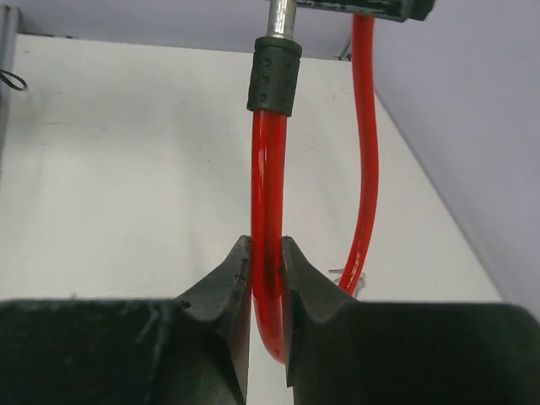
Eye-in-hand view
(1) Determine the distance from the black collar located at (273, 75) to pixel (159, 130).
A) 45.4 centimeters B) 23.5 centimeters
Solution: A
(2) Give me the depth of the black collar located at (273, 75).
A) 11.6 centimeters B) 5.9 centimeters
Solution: A
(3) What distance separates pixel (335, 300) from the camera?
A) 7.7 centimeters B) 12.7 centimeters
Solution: A
